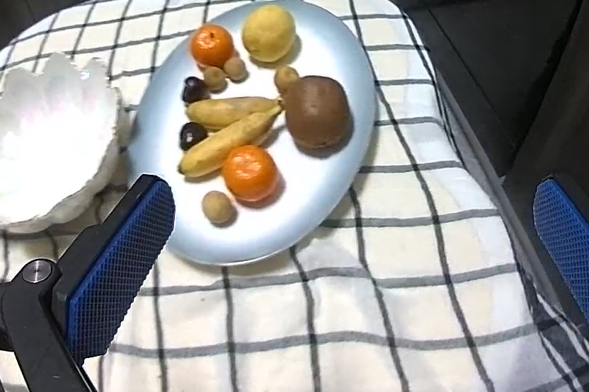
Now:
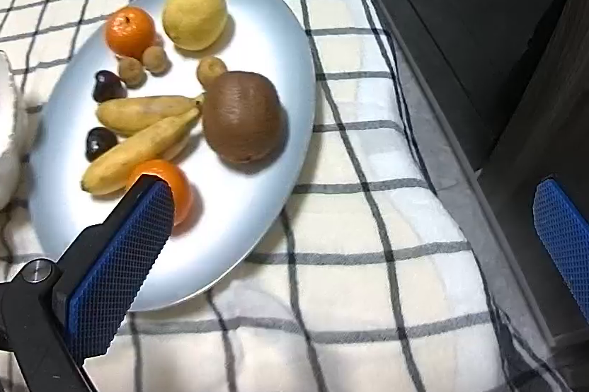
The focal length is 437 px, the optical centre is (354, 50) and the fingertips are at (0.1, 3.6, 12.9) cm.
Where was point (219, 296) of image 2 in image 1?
[301, 252]
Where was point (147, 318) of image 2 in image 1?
[237, 274]
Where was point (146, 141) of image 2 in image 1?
[238, 132]
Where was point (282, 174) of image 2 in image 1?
[349, 157]
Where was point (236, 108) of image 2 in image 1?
[316, 103]
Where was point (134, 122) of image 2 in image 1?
[225, 118]
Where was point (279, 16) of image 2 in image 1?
[340, 34]
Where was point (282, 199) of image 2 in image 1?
[351, 177]
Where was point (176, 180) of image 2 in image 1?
[265, 162]
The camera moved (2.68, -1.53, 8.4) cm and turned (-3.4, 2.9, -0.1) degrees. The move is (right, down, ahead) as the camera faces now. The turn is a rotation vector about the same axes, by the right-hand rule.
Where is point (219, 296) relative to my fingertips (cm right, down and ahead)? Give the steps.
Match in image 1: (301, 252)
Lens distortion: too large to triangulate
Estimated depth ≈ 22.7 cm
Right of the camera ≈ -8.3 cm
Down from the camera ≈ 15.1 cm
Offset = (right, down, depth) - fingertips = (-8.3, 15.1, 22.7) - (0.1, 3.6, 12.9) = (-8.4, 11.5, 9.8) cm
Between the fingers? no
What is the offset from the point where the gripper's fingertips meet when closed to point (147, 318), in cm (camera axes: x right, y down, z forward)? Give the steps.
Match in image 1: (237, 274)
Lens distortion: too large to triangulate
Estimated depth ≈ 21.4 cm
Right of the camera ≈ -13.0 cm
Down from the camera ≈ 16.9 cm
Offset = (right, down, depth) - fingertips = (-13.0, 16.9, 21.4) - (0.1, 3.6, 12.9) = (-13.1, 13.3, 8.5) cm
Between the fingers? no
